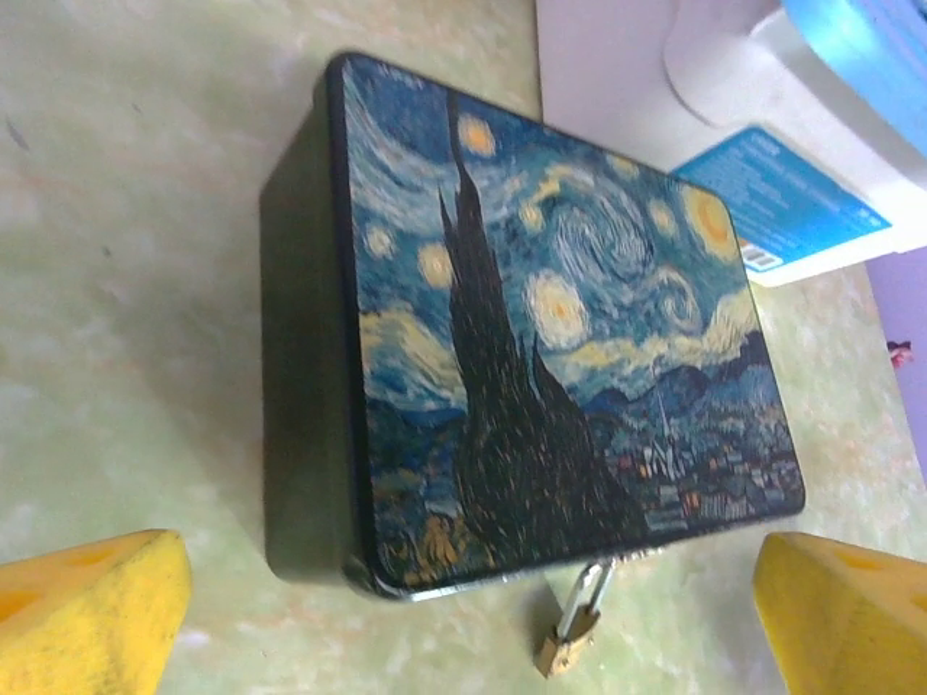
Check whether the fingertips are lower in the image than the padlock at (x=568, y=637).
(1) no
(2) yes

1

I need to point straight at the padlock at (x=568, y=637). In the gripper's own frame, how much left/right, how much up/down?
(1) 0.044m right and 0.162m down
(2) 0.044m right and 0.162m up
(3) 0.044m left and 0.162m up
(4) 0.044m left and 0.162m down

1

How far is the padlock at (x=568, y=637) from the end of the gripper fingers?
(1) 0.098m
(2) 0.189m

2

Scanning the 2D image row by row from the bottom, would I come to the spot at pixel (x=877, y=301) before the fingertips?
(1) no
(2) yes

1

